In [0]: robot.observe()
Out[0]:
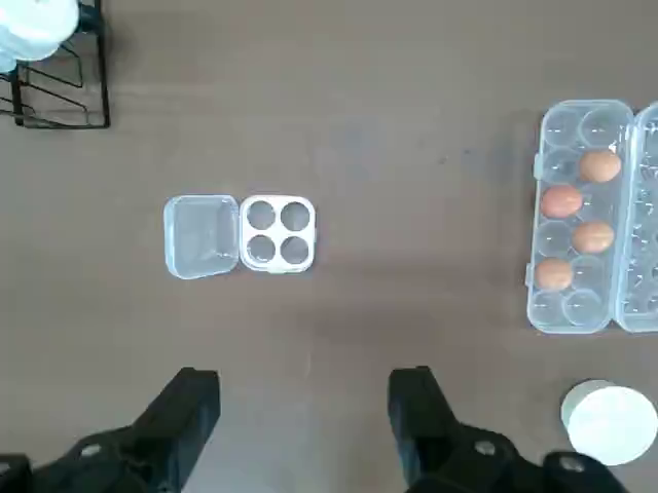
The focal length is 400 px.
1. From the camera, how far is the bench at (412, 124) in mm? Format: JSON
{"result_mm": 539}
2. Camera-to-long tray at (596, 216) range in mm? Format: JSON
{"result_mm": 529}
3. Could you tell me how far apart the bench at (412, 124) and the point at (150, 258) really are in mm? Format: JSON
{"result_mm": 424}
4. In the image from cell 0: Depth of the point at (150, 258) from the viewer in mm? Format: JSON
{"result_mm": 588}
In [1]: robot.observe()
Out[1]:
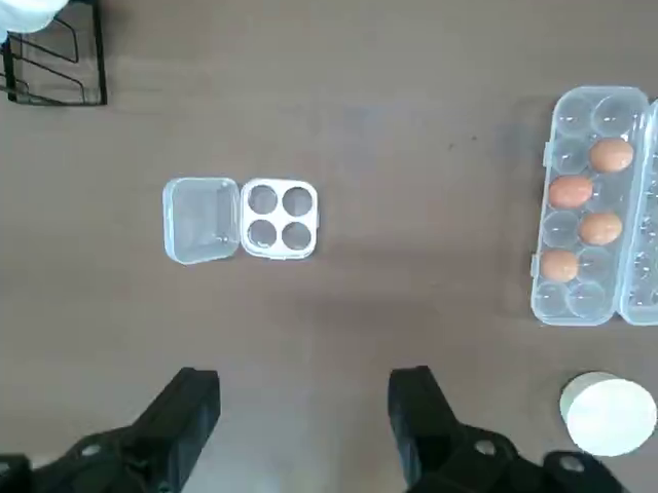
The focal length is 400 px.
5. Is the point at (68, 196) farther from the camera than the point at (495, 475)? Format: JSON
{"result": true}
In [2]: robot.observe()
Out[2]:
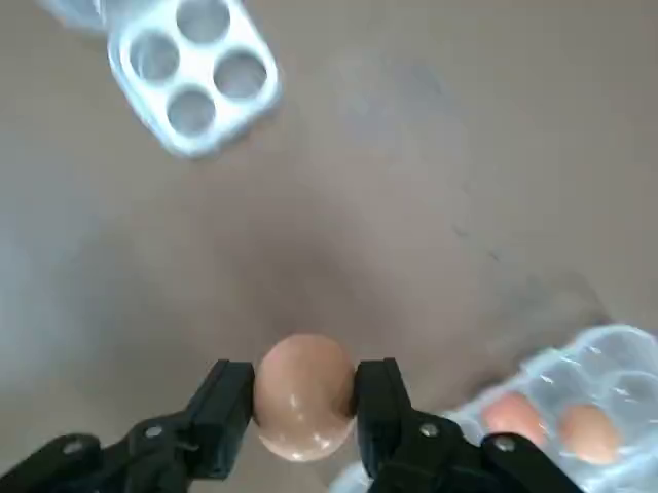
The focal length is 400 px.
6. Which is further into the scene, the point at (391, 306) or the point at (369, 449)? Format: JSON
{"result": "point at (391, 306)"}
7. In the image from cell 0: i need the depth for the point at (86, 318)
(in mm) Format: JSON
{"result_mm": 608}
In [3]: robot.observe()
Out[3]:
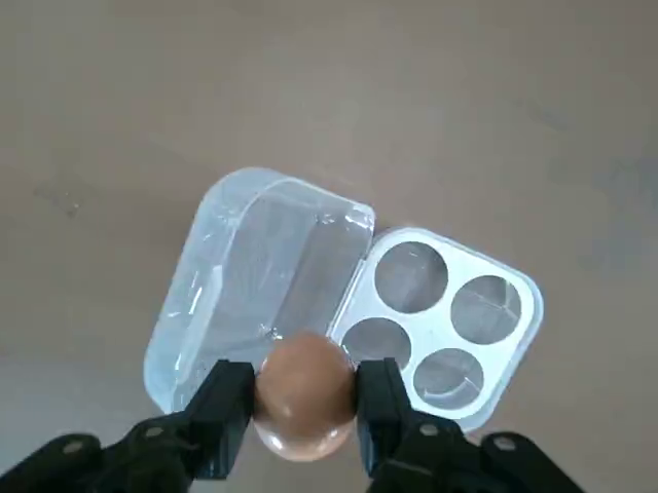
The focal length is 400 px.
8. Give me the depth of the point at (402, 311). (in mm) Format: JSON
{"result_mm": 225}
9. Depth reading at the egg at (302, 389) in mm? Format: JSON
{"result_mm": 121}
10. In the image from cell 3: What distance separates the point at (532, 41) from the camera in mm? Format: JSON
{"result_mm": 228}
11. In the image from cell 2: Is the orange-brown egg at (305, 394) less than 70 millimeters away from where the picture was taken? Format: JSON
{"result": false}
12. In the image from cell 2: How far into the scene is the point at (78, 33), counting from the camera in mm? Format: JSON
{"result_mm": 317}
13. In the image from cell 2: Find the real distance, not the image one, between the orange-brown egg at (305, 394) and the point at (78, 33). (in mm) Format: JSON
{"result_mm": 353}
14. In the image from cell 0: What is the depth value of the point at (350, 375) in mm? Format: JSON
{"result_mm": 600}
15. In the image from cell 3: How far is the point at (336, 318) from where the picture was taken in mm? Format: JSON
{"result_mm": 220}
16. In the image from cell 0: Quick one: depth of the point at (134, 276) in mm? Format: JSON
{"result_mm": 594}
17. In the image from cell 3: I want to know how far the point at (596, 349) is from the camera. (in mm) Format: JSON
{"result_mm": 258}
